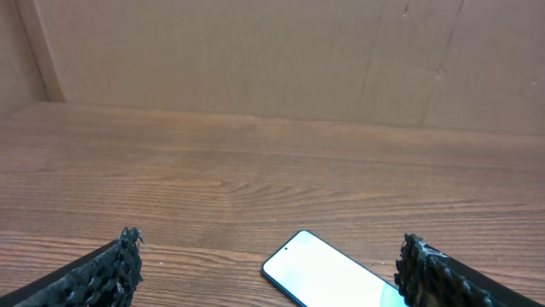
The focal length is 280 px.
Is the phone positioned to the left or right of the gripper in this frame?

Right

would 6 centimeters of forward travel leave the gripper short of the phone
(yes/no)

Yes

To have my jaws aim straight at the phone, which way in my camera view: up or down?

Down

